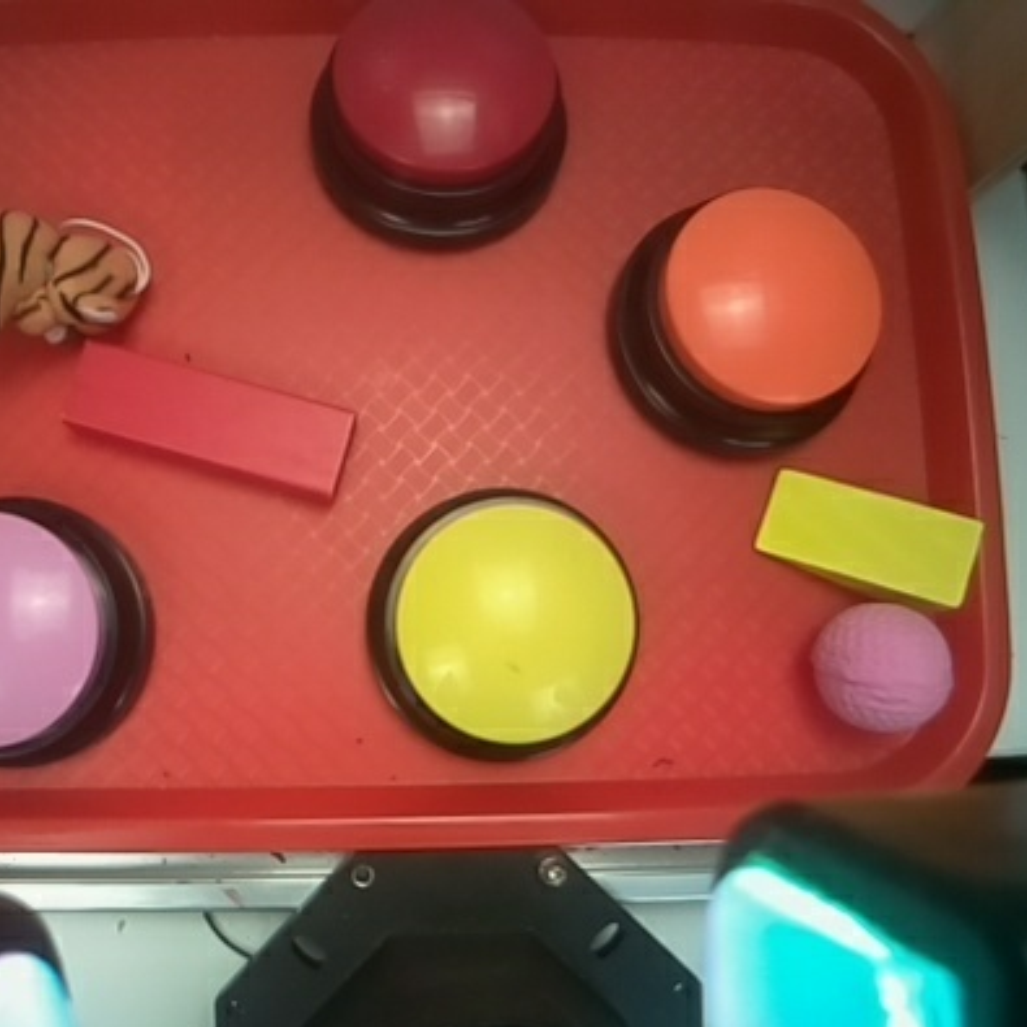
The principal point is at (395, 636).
Can you work out the 3D position of the small plush tiger relative to the camera? Please use x right, y down, z forward and give the numbers in millimetres.
(-101, -104, 240)
Suppose the camera sits at the origin with axes x right, y down, z forward. Where, in millimetres, is the small knitted pink ball?
(145, 9, 251)
